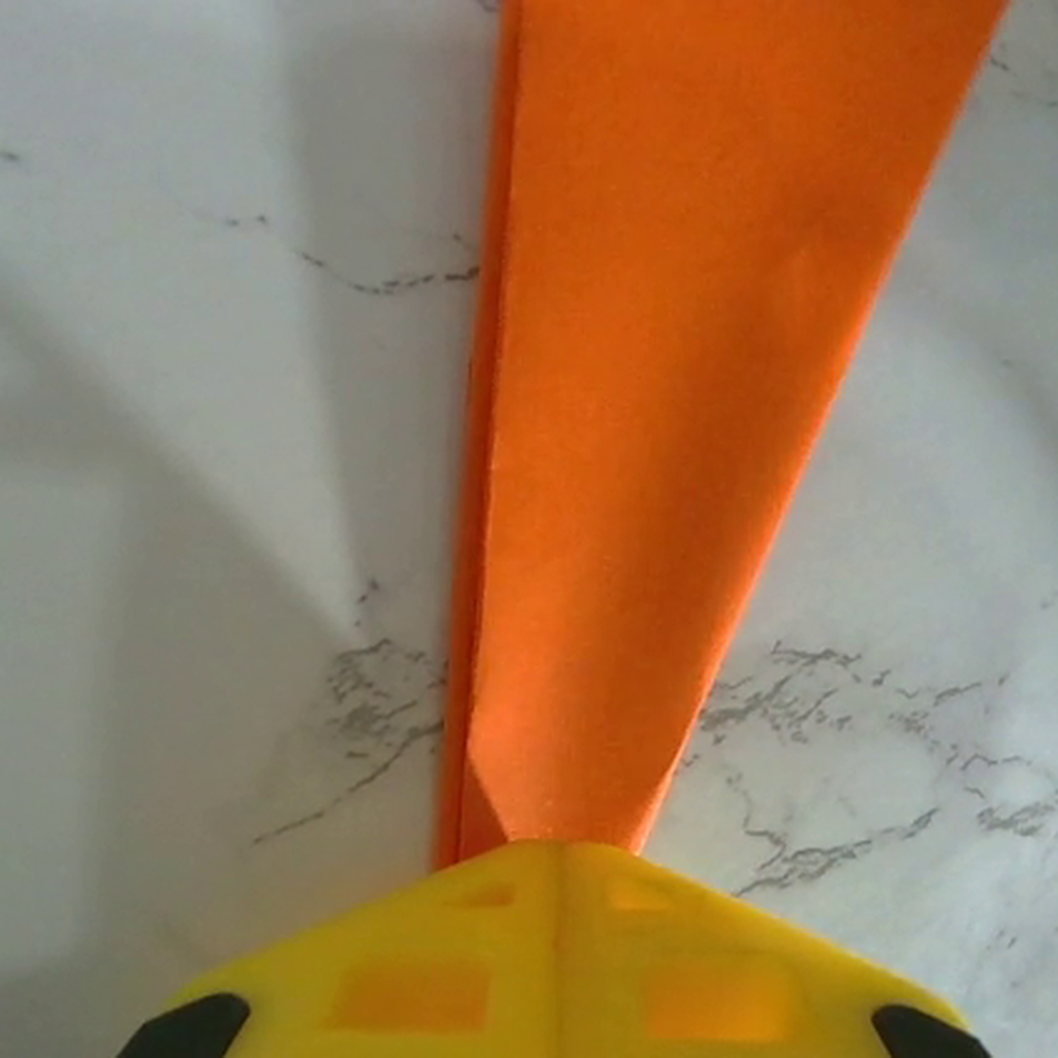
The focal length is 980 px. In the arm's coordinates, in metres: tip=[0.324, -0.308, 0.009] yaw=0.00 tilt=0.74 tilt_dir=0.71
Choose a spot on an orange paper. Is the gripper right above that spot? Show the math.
Orange paper: pixel (709, 163)
Going straight down, the gripper lands at: (554, 897)
Offset right in the picture: about 0.014 m
Offset up in the picture: about 0.072 m
Picture right, in the arm's axes = (cos(yaw), sin(yaw)) = (cos(0.00), sin(0.00)) = (1.000, 0.000)
Picture up, in the arm's axes = (-sin(yaw), cos(yaw)) = (0.000, 1.000)
Move = offset right * picture right + offset up * picture up = 0.014 * (1.000, 0.000) + 0.072 * (0.000, 1.000) = (0.014, 0.072) m
New position = tip + move = (0.324, -0.308) + (0.014, 0.072) = (0.338, -0.236) m
Length of the move = sqrt(0.014^2 + 0.072^2) = 0.073 m
Lined up (within 0.02 m)? 0.073 >= 0.02, so no
